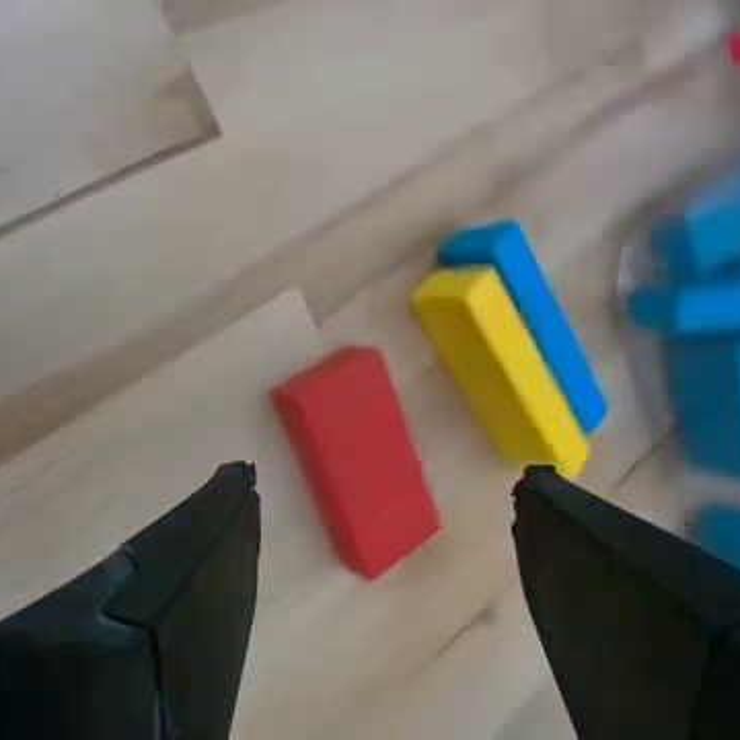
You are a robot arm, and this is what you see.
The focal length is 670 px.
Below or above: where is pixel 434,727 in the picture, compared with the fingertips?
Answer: In the picture, pixel 434,727 is below the fingertips.
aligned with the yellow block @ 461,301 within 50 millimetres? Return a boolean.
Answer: True
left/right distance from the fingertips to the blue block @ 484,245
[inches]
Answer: 1.4 inches right.
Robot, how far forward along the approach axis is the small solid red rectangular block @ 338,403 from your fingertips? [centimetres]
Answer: Still 7.1 centimetres.
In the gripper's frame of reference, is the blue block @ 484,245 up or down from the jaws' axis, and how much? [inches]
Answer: Go 1.0 inches up.
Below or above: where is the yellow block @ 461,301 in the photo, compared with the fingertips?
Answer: In the photo, the yellow block @ 461,301 is above the fingertips.
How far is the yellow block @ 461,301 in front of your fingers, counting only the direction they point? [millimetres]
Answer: Looks like 90 millimetres.
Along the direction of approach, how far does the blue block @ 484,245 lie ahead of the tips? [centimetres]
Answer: Roughly 10.1 centimetres ahead of the tips.
